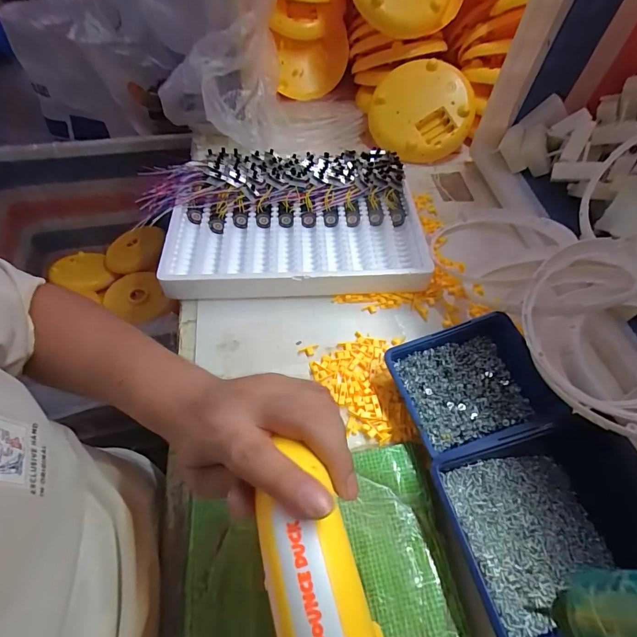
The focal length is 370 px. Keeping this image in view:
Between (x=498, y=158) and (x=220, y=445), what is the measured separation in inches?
25.27

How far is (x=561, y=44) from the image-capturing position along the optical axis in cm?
50.8

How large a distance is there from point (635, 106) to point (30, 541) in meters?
0.85

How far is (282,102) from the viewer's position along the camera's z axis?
0.71 metres

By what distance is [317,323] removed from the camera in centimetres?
45.4

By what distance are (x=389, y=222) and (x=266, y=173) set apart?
0.632ft

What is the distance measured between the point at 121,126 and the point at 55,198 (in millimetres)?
272

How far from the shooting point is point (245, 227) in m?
0.53

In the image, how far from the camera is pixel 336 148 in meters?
0.69

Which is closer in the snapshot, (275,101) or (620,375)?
(620,375)

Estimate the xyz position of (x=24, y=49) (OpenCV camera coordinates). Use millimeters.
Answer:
(-721, -660, 901)

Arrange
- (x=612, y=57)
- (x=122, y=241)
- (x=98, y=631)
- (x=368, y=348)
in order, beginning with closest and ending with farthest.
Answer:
1. (x=98, y=631)
2. (x=368, y=348)
3. (x=612, y=57)
4. (x=122, y=241)

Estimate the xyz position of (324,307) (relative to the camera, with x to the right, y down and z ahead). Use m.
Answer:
(0.007, -0.014, 0.471)

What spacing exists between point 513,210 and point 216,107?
50.1 centimetres

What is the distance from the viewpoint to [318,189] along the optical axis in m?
0.55

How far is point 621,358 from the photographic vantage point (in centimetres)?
44.8

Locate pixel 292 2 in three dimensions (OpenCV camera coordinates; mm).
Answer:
(-47, -573, 670)

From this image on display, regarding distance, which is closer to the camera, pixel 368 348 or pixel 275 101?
pixel 368 348

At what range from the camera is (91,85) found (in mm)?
976

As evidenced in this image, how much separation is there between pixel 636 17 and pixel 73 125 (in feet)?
3.99

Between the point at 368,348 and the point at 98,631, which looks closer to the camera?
the point at 98,631

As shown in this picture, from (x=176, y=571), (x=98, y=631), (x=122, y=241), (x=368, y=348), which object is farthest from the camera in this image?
(x=122, y=241)

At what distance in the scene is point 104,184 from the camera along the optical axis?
3.170 feet
